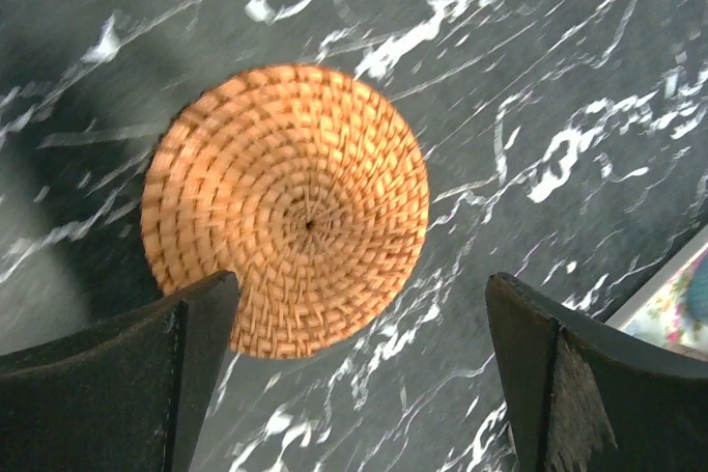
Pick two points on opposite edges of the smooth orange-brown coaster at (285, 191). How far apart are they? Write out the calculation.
Real size ≈ 10.4 cm
Opposite edges: (180, 116), (394, 295)
Size in the image = √((394 - 180)² + (295 - 116)²) = 279 px
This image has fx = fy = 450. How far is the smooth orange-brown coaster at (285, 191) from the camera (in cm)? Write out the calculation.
Depth = focal length × real size / size in the image = 450 × 10.4 / 279 = 16.8 cm
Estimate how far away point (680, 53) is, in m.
0.262
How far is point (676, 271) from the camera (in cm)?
29.7
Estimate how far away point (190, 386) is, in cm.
11.3
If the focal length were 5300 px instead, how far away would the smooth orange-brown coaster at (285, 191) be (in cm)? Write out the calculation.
Depth = focal length × real size / size in the image = 5300 × 10.4 / 279 = 197.6 cm
